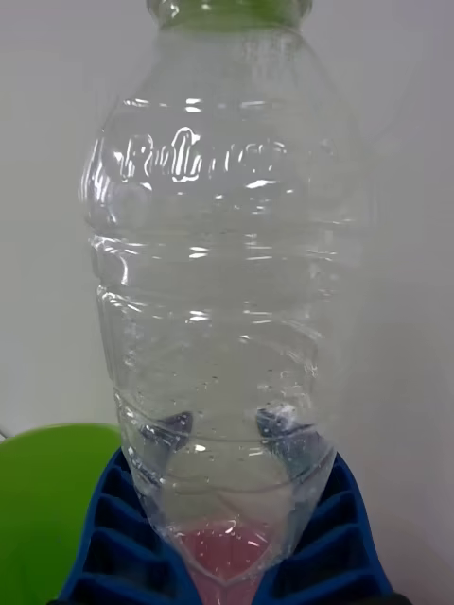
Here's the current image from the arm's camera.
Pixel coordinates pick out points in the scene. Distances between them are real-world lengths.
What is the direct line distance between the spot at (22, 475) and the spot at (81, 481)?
~5.2 cm
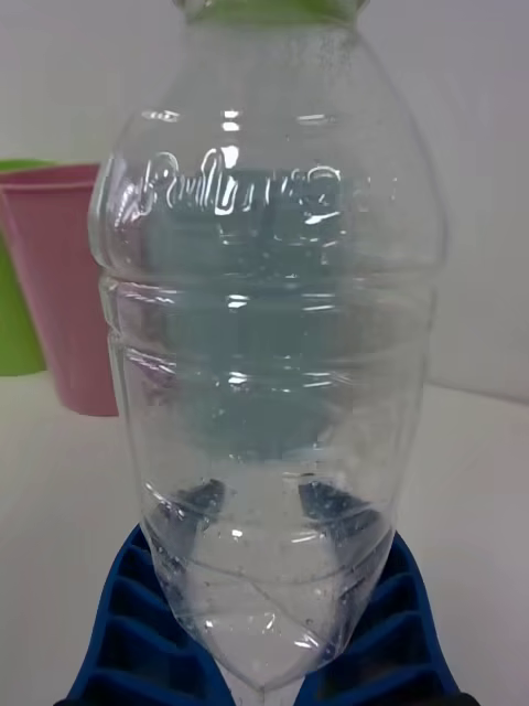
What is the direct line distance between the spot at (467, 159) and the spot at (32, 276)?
~37.0 cm
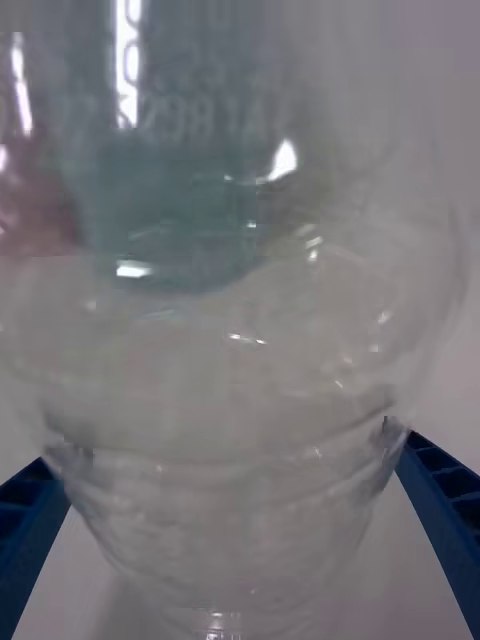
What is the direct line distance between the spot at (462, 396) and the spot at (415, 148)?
~22.6 cm
